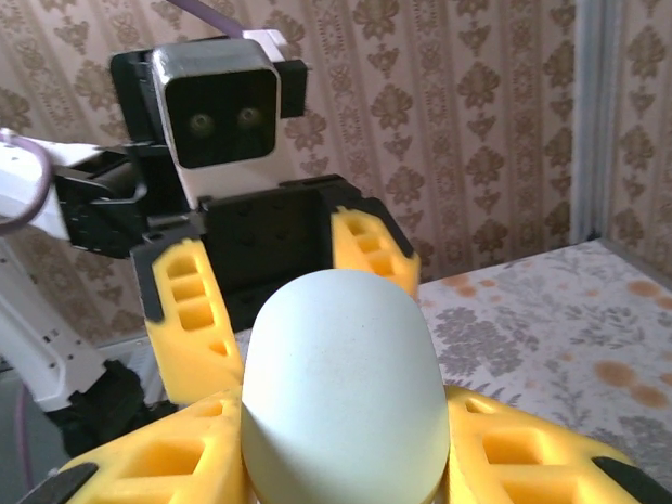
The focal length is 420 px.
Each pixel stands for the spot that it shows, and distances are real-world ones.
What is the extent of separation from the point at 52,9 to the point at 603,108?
833mm

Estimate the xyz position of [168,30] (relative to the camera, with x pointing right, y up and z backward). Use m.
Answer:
(-0.240, 0.316, -0.600)

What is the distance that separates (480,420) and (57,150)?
321 mm

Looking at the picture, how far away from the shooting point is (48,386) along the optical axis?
16.37 inches

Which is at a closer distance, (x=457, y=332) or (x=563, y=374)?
(x=563, y=374)

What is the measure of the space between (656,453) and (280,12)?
2.269 ft

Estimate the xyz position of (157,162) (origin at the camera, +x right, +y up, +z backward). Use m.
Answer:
(-0.102, 0.052, -0.242)

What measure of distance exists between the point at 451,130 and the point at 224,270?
0.597 meters

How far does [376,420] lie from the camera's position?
0.075m

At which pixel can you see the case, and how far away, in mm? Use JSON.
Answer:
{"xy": [340, 382], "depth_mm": 79}

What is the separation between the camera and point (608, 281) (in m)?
0.628

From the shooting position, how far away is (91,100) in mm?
632

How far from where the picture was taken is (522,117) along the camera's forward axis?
69.8 centimetres

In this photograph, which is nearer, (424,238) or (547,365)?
(547,365)

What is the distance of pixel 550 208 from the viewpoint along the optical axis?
30.64 inches

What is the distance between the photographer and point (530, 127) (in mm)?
707

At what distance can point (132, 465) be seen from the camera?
2.54 inches

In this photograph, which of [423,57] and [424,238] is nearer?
[423,57]
